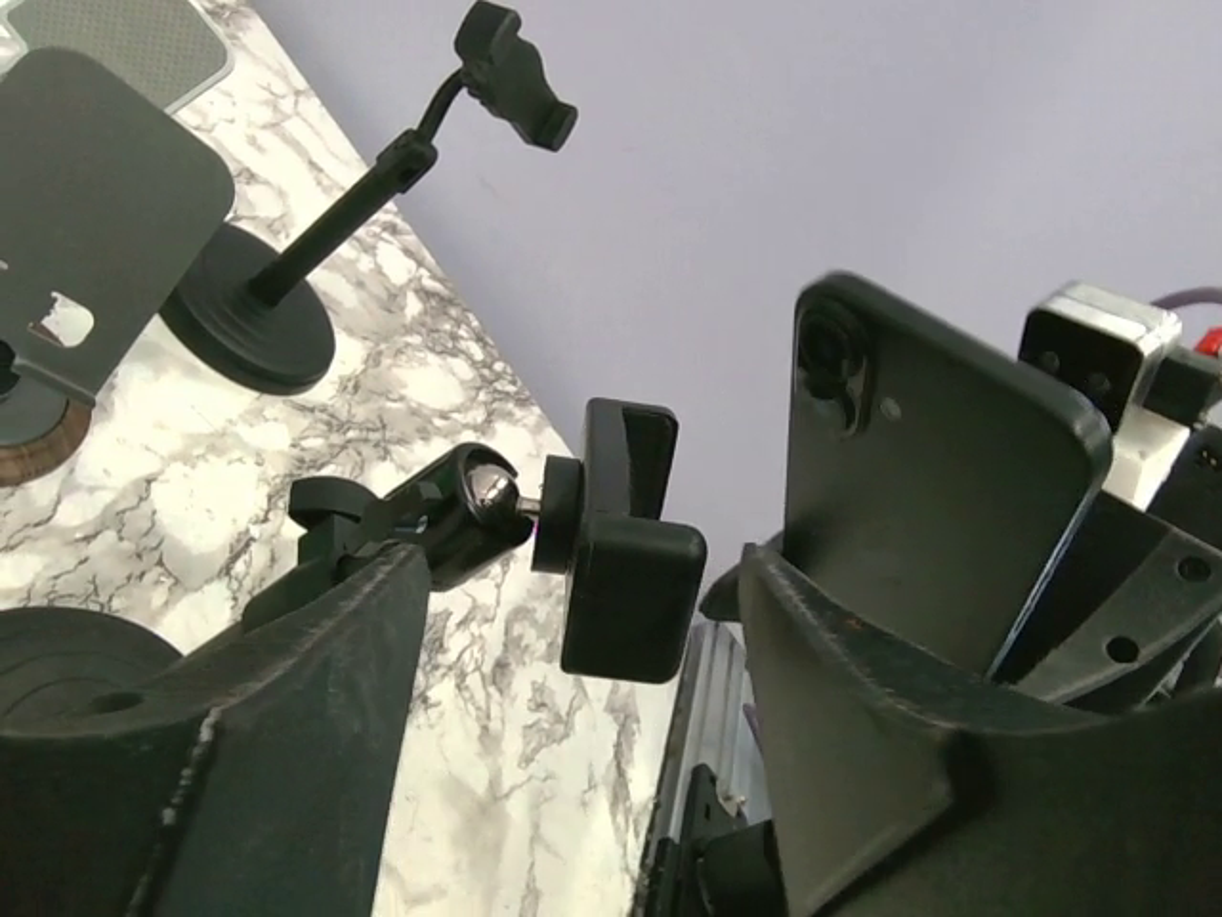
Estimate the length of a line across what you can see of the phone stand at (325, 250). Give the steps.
Real size: about 22.8 cm
Opposite edges: (209, 363), (534, 48)
Size in pixels = sqrt((534 - 209)^2 + (363 - 48)^2) = 453 px
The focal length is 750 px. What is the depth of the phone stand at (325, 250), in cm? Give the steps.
Depth = focal length * real size / size in pixels = 750 * 22.8 / 453 = 37.7 cm
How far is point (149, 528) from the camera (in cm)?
31.5
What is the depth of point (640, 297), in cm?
69.1
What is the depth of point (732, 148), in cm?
63.4
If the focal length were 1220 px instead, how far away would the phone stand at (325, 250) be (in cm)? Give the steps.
Depth = focal length * real size / size in pixels = 1220 * 22.8 / 453 = 61.4 cm
